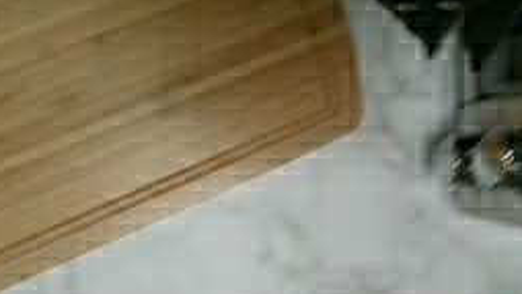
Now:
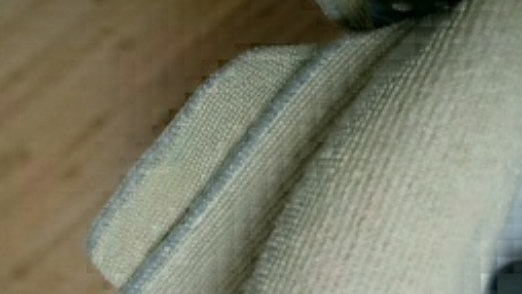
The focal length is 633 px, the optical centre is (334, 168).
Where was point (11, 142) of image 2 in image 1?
out of view
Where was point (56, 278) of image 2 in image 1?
out of view
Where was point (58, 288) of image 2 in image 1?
out of view
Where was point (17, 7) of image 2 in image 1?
out of view
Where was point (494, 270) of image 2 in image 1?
out of view
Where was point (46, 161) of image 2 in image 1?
out of view
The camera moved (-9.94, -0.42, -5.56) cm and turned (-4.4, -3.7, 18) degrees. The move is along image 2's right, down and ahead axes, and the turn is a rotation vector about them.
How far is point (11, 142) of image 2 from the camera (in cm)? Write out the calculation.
Same point in image 1: out of view, so can't triangulate
Depth ≈ 45.9 cm
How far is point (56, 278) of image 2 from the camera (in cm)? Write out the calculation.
Same point in image 1: out of view, so can't triangulate
Depth ≈ 46.9 cm
